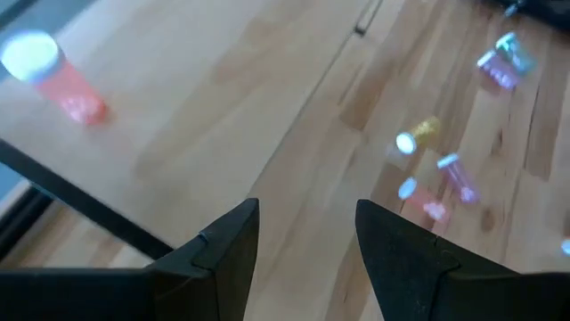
How far to the side of the end effector does the pink bottle near <450, 166> lie? Round it. Spell it out. -> right: twenty-one centimetres
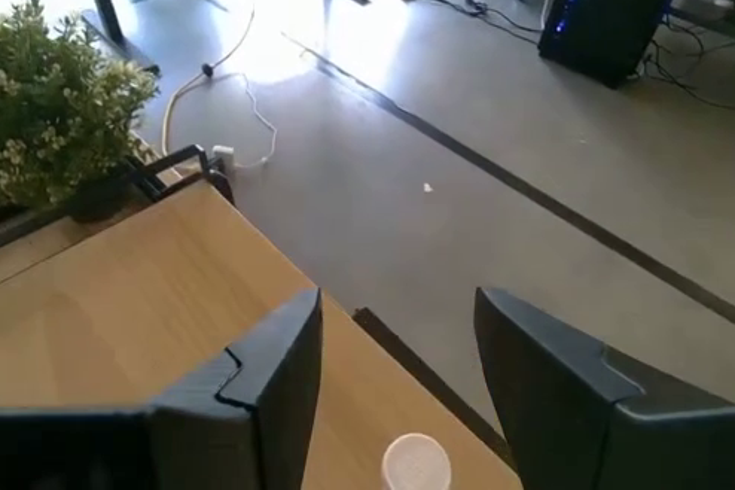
How far to the side of the end effector does the white cap lie? Round it. Spell it out. -> right: one centimetre
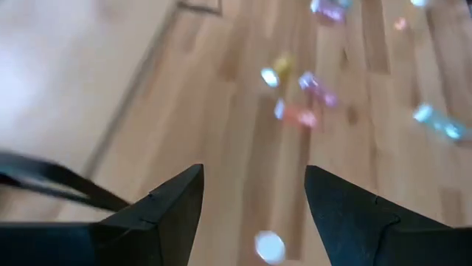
How far to the side of the end effector does the round white cap near <269, 243> lie? Round it. Spell it out. -> right: three centimetres
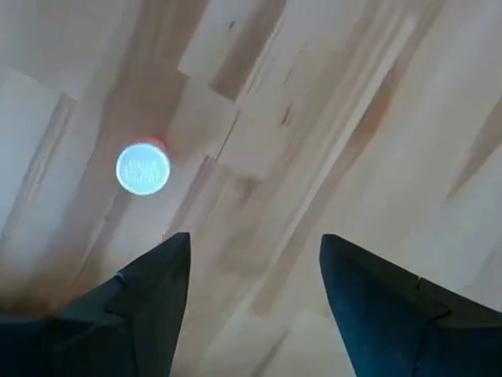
How far to the side of the end effector does the white cap lie? Round it. Spell it out. -> left: six centimetres
